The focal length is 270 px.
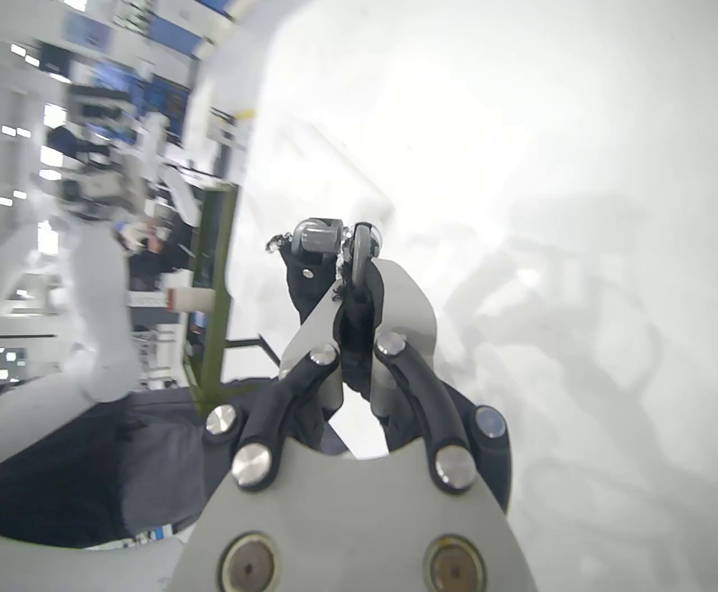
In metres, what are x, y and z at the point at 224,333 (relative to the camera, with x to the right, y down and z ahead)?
(-0.398, 0.143, 0.799)

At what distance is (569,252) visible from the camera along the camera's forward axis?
17.1 centimetres

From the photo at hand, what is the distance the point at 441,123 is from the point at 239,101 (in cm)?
343.0

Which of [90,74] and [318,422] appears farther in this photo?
[90,74]

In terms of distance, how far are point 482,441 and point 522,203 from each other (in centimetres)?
18.5

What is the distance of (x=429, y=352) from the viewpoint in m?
0.094

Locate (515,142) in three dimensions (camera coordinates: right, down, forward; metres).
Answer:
(0.119, -0.109, 0.197)

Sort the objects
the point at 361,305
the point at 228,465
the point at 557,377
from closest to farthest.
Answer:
1. the point at 228,465
2. the point at 361,305
3. the point at 557,377

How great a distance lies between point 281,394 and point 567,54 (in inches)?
10.74

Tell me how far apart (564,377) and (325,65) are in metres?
0.482

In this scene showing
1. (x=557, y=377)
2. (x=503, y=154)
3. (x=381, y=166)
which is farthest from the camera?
(x=381, y=166)

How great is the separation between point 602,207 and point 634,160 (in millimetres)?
31

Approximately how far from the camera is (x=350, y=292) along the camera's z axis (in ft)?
0.376

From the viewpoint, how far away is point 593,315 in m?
0.159

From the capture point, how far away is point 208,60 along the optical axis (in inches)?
156.26

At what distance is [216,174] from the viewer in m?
3.004

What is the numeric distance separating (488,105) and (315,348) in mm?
244

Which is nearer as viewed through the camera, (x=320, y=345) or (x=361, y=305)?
(x=320, y=345)

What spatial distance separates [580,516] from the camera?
15.3cm

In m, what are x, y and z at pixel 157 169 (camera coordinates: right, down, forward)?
(-1.491, -0.874, 1.929)

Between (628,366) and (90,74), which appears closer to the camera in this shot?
(628,366)

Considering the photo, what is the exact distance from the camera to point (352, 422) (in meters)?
0.320

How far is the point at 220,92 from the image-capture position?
335.2 cm
